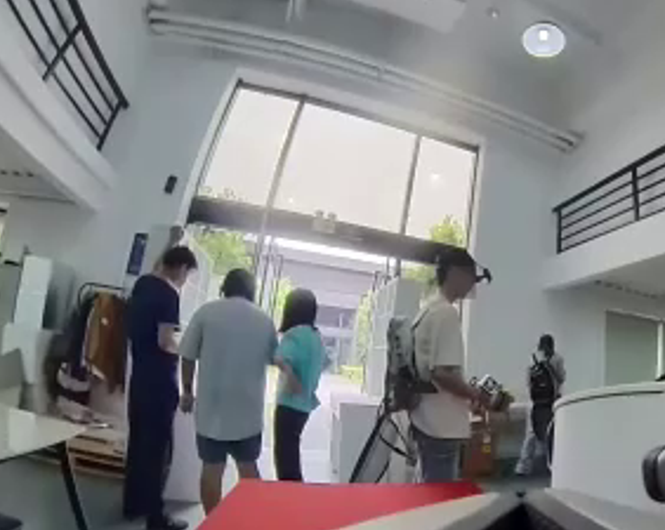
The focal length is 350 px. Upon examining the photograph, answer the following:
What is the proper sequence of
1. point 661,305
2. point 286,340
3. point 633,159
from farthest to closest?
point 661,305 > point 633,159 > point 286,340

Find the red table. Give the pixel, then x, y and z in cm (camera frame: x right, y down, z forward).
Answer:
(291, 514), at (-13.2, 52.5, 71.1)

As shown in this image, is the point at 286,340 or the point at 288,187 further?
the point at 288,187

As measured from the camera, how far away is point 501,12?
345.6 cm

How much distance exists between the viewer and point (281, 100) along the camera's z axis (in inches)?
177.44

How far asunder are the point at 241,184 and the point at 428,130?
2285 millimetres

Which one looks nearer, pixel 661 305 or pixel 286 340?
pixel 286 340

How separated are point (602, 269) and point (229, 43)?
15.429ft

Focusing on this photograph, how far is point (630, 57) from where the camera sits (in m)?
2.986

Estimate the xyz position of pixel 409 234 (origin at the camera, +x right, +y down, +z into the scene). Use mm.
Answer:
(862, -370, 4178)

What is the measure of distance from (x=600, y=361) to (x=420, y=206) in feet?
10.350

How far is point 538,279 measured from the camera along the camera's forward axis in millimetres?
3848

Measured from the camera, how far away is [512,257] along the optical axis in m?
3.907

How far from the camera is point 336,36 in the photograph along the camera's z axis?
13.318ft

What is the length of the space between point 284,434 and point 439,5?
4005mm

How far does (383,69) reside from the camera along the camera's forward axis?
3990mm

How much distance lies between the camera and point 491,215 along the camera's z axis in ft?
13.214

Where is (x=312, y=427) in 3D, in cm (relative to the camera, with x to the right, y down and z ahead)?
(-29.7, 166.3, 368.1)
